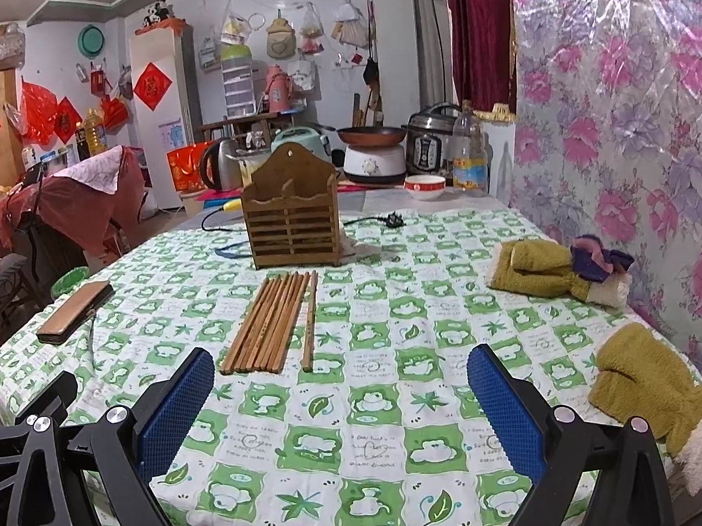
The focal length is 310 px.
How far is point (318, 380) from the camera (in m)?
0.270
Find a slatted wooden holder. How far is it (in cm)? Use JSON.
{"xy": [289, 201], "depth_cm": 45.5}
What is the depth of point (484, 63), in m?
0.834
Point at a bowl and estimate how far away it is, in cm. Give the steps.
Pixel: (426, 188)
Edges: (404, 187), (444, 187)
Span in pixels = 444 - 404 = 40 px
Real span ≈ 11.4 cm
Distance from the camera = focal length · real span / span in pixels = 310 · 11.4 / 40 = 88.3 cm
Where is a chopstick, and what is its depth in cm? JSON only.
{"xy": [314, 276], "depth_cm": 45.9}
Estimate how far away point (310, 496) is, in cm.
16.1
